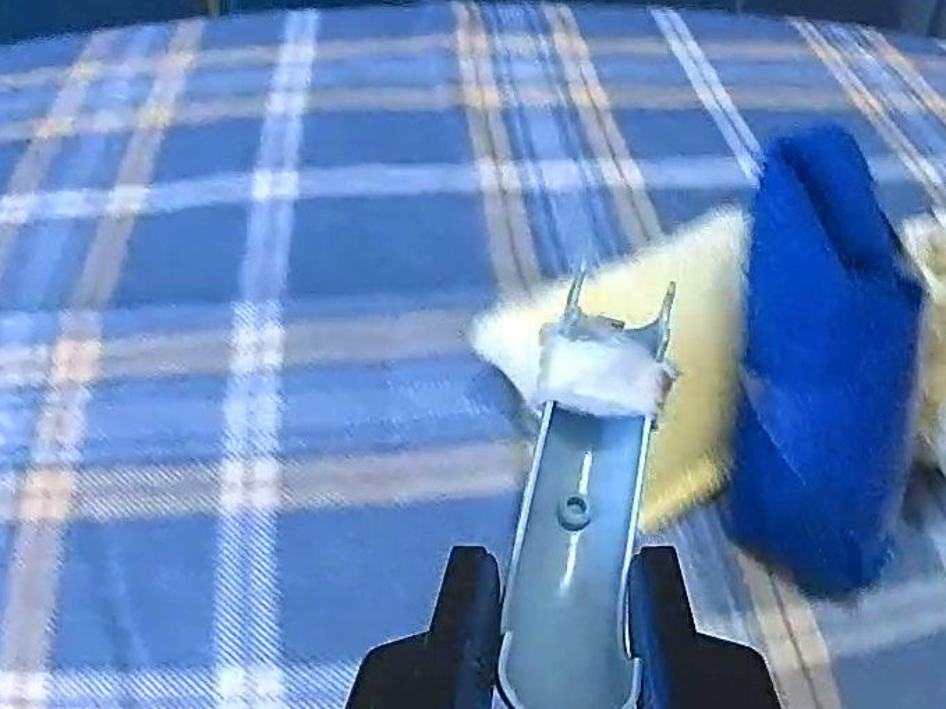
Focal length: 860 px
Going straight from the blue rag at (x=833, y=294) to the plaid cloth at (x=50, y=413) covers 17.2 cm.
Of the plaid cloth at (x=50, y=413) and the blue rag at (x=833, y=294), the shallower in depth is the blue rag.
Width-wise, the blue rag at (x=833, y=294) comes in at 3.2 cm.
